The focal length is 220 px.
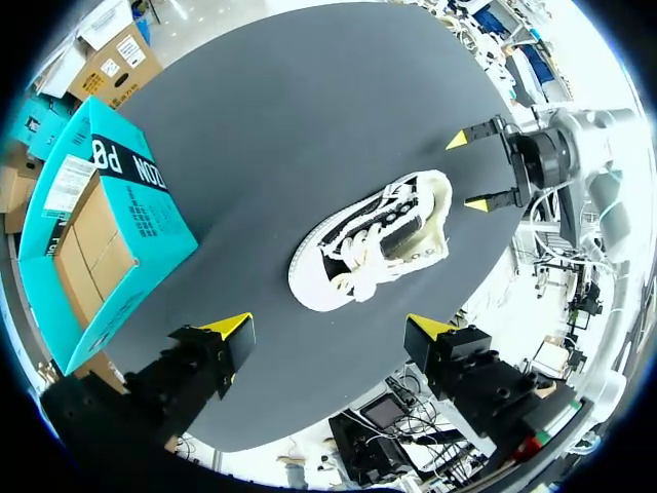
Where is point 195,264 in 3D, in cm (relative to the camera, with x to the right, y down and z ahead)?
(-18.4, 3.1, 25.4)

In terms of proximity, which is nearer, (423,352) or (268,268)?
(423,352)

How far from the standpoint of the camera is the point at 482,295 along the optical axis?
138.9cm

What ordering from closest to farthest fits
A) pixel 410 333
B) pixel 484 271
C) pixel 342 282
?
pixel 410 333, pixel 342 282, pixel 484 271

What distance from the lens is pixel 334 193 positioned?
0.948 feet

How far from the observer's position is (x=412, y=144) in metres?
0.312

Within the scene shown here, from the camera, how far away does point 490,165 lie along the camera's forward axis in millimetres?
361

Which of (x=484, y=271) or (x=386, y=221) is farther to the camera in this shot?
(x=484, y=271)

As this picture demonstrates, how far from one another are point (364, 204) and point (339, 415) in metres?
1.558

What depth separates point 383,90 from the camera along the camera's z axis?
11.66 inches

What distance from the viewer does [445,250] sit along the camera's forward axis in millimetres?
220

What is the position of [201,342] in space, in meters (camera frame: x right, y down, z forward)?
(-0.051, 0.040, 0.068)

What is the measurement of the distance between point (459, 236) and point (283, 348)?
350 millimetres

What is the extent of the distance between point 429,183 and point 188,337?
32.1 cm

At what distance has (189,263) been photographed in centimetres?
25.1

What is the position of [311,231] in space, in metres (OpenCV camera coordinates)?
(-0.025, -0.013, 0.285)

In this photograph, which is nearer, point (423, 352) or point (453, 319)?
point (423, 352)

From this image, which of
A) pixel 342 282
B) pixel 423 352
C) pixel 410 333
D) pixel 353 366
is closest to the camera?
pixel 423 352

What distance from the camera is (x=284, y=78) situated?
0.261m

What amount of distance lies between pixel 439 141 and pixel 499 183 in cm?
19.9

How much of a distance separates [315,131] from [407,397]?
1368mm

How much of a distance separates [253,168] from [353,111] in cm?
17.3

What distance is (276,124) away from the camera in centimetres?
26.5
